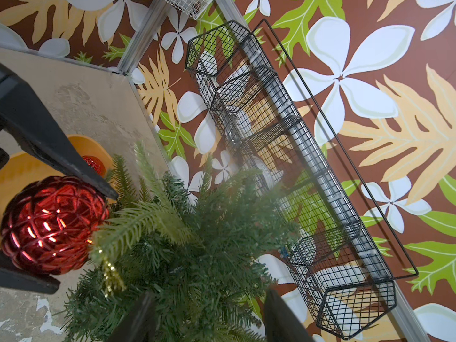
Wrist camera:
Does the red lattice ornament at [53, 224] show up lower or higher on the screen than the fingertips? higher
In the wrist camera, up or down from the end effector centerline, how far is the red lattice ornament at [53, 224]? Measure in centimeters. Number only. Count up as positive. 1.8
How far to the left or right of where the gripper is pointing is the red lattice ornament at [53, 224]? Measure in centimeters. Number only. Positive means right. -8.3
